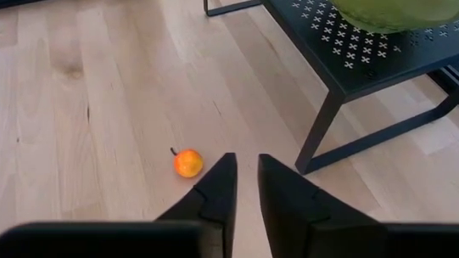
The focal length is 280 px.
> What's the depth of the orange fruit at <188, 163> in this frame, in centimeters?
30.3 centimeters.
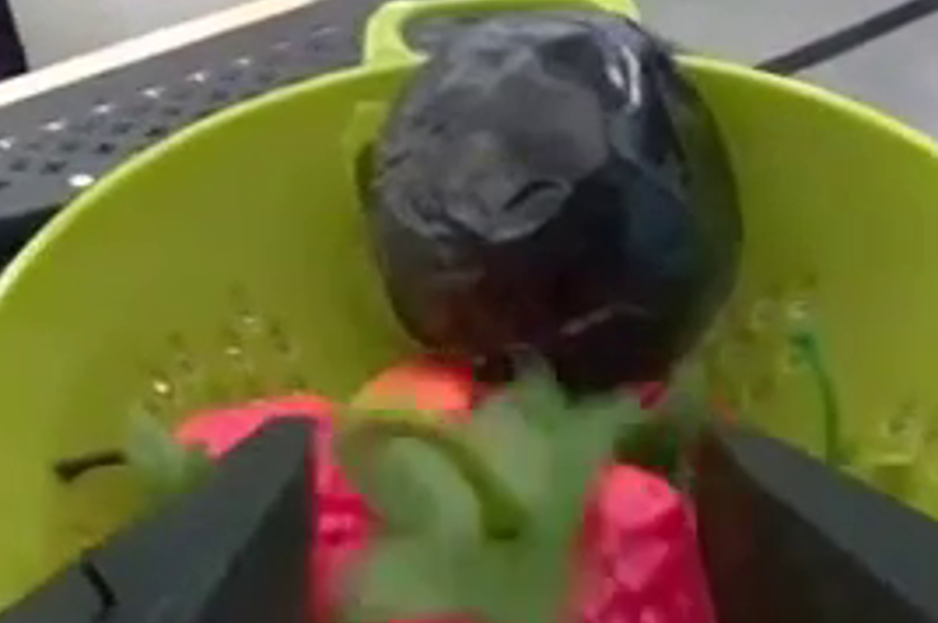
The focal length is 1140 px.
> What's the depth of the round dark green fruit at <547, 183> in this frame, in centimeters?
16.2 centimeters.
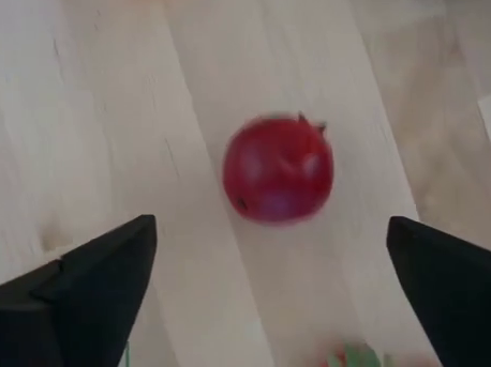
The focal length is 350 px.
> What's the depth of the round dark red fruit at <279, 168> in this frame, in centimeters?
13.7 centimeters.
